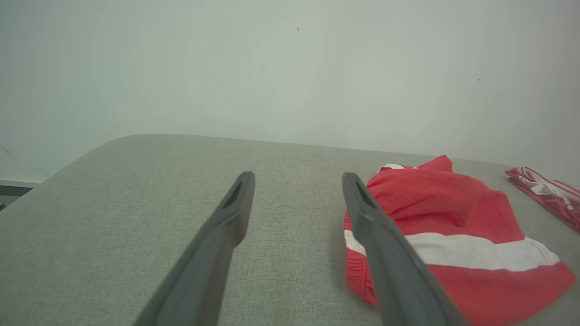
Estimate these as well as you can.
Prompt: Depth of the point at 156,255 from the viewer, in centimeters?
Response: 22.0cm

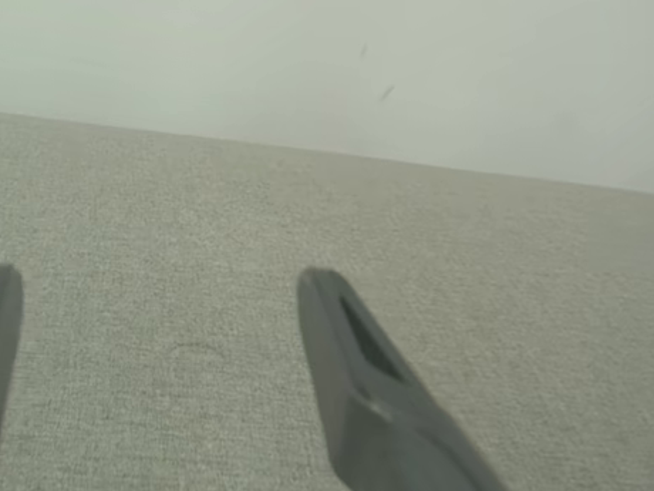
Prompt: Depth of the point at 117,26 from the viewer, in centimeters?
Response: 60.3cm

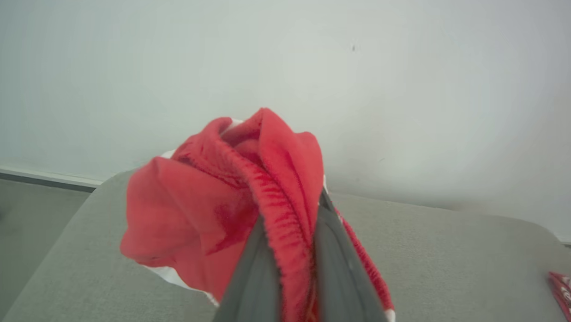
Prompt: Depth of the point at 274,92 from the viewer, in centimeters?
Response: 45.6cm

